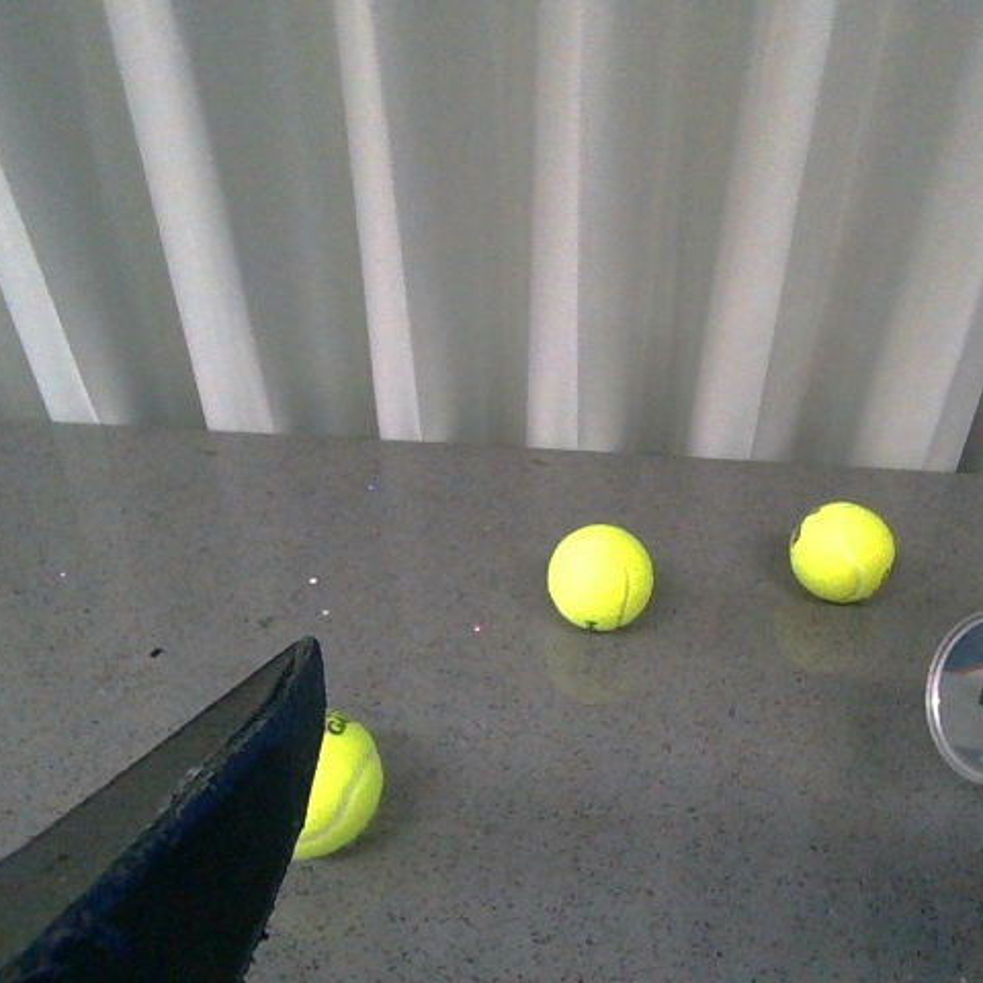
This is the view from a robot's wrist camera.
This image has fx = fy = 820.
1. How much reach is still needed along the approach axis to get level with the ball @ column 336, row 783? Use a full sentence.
Moving straight along its axis, the tool tip reaches the level of the ball @ column 336, row 783 after 18 centimetres.
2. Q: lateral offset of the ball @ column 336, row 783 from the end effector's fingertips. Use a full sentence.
Compared with the fingertips, the ball @ column 336, row 783 sits off to the side by 12 centimetres left.
